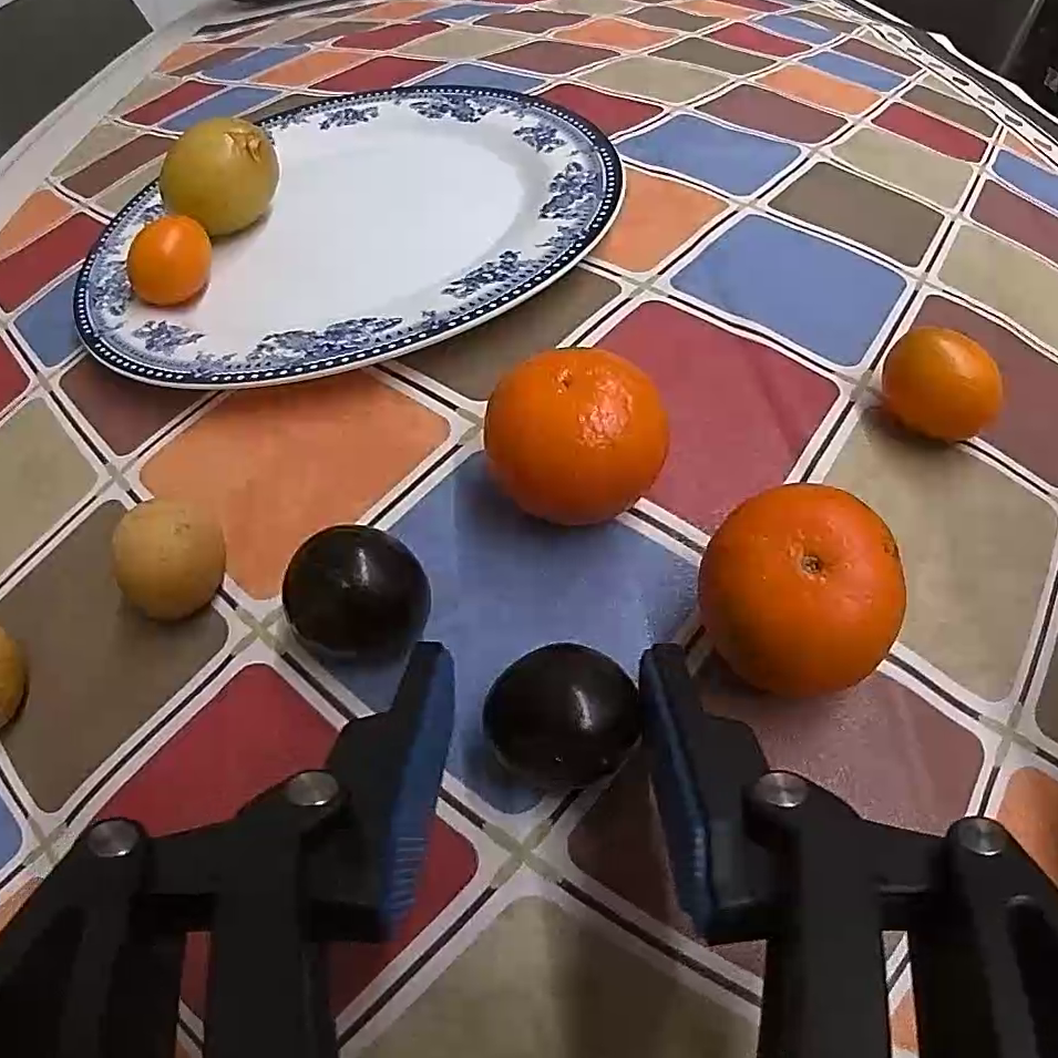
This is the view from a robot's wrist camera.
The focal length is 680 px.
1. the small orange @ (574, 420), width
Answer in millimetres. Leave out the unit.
38
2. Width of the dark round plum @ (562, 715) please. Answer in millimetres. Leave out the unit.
26
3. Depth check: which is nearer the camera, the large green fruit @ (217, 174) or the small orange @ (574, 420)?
small orange
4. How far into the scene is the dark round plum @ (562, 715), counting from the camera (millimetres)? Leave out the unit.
107
